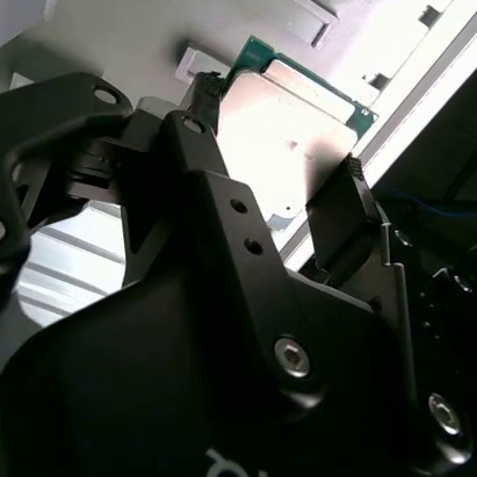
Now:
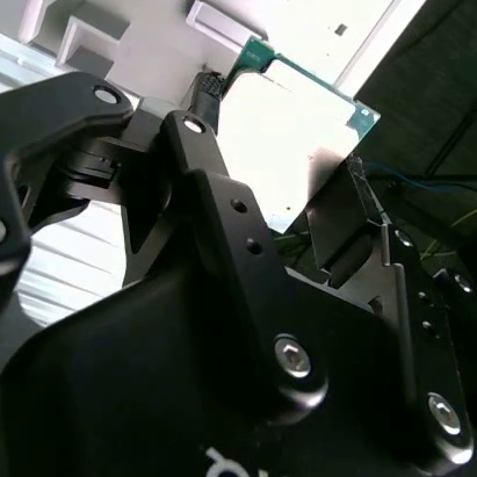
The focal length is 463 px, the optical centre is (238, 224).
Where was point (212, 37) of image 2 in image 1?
hidden
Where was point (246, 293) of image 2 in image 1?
on the gripper
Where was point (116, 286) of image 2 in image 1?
hidden
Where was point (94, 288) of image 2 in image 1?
hidden
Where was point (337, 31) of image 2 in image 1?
[375, 84]
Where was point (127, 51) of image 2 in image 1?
hidden
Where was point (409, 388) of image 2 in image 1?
on the gripper
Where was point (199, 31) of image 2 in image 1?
hidden
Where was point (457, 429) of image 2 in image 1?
on the gripper
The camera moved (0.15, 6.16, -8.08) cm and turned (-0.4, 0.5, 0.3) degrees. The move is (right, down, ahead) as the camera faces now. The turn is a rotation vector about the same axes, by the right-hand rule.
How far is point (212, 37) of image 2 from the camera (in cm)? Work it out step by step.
In image 1: hidden, so can't triangulate
Depth by eye ≈ 33.3 cm
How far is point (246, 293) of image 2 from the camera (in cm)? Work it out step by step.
In image 1: it moves with the camera, so can't triangulate
Depth by eye ≈ 7.2 cm
